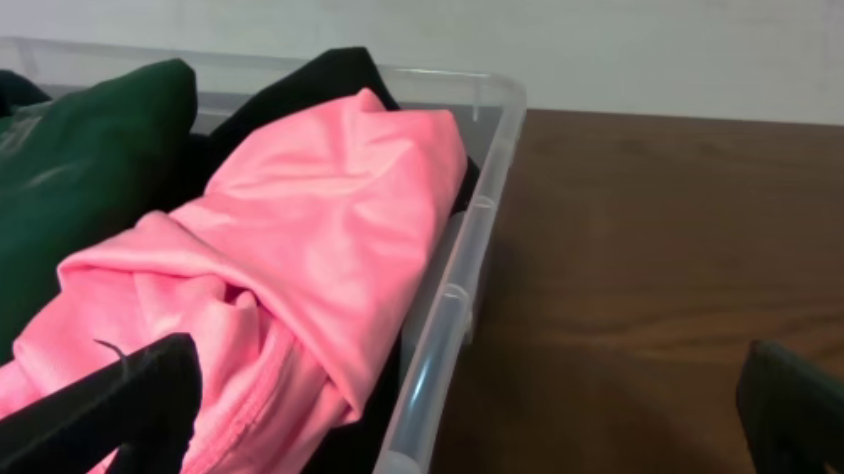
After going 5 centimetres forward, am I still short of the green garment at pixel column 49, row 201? Yes.
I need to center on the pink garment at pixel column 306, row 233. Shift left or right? Left.
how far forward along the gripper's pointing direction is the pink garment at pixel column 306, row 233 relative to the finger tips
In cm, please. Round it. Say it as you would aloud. Twelve centimetres.
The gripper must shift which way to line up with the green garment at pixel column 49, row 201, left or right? Left.
